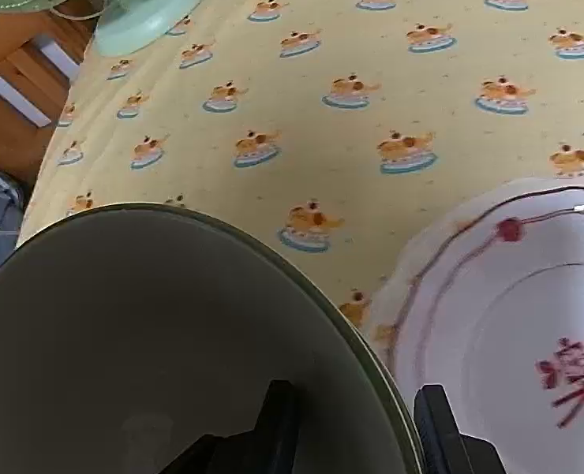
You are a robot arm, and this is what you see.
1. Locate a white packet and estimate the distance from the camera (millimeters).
Not in frame.
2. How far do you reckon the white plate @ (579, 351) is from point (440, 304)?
Approx. 74 mm.
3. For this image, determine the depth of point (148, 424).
Approx. 136 mm.
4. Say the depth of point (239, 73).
Approx. 424 mm.
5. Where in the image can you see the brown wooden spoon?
Not in view.
